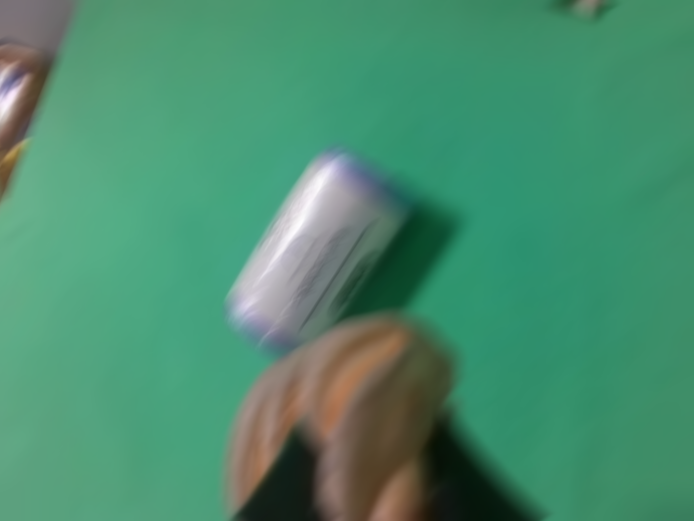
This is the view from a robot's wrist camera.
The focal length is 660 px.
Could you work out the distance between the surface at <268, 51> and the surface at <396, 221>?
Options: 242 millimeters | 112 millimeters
242 millimeters
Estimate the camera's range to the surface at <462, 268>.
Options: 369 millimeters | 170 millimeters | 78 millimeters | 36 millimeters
369 millimeters
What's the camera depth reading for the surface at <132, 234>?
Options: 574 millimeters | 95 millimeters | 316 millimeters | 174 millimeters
574 millimeters
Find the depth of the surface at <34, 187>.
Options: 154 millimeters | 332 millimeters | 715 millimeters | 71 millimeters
715 millimeters
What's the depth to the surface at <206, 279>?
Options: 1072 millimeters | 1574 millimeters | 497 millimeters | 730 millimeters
497 millimeters
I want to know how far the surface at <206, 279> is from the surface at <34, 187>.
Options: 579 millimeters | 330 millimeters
330 millimeters
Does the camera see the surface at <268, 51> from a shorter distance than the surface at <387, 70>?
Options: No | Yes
No
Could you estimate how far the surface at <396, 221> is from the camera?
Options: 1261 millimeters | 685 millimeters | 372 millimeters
372 millimeters
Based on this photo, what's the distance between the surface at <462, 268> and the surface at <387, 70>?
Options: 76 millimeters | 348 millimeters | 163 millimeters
163 millimeters
